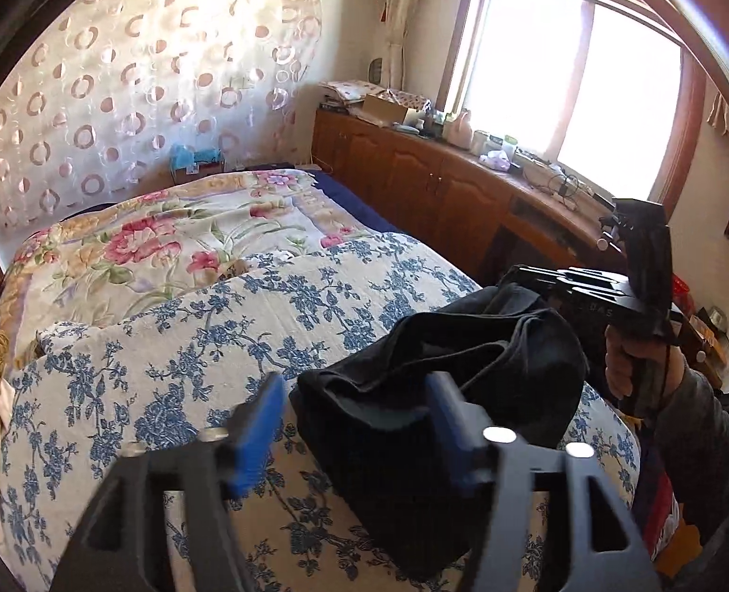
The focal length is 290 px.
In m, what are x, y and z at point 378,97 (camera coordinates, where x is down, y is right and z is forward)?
(-1.190, 0.093, 1.438)

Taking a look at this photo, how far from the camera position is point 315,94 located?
1.64 metres

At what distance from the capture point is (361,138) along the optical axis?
1560mm

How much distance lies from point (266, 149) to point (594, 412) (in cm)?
204.5

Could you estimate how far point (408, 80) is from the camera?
1555 mm

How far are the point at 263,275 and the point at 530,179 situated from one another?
1.46 m

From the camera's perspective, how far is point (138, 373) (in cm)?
16.7

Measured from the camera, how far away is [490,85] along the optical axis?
4.142 feet

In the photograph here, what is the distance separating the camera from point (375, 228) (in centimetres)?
97.7

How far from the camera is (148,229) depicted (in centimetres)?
73.2

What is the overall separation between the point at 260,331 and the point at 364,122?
5.437ft

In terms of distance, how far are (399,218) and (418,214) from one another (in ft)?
0.44

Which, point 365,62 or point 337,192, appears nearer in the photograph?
point 337,192

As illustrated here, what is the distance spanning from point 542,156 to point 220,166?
1.81 m

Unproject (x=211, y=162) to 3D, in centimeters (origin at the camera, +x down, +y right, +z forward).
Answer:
(-79.5, -89.3, 140.6)

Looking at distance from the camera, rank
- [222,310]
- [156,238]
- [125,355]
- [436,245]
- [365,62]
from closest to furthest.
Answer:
[125,355] < [222,310] < [156,238] < [436,245] < [365,62]

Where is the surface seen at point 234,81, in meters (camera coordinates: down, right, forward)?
(-1.304, -0.765, 1.254)

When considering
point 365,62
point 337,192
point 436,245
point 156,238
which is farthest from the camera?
point 365,62

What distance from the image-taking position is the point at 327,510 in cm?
13.8

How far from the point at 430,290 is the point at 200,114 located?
1.79 metres

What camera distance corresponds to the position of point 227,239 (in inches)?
30.20

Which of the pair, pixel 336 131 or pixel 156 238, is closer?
pixel 156 238

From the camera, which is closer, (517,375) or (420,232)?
(517,375)
